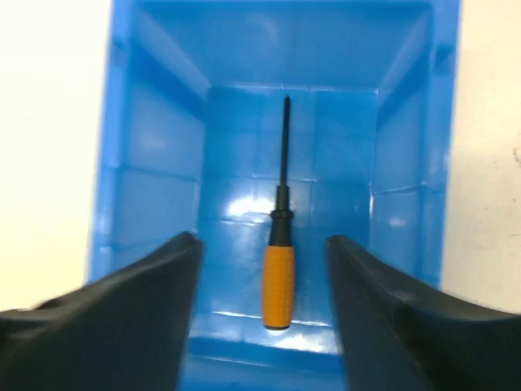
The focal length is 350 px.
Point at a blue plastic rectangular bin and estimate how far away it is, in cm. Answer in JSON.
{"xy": [210, 59], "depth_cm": 21.9}
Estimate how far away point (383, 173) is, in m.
0.222
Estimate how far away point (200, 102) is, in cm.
25.3
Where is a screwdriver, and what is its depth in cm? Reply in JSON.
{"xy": [278, 272], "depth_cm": 23.7}
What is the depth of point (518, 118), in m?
0.240
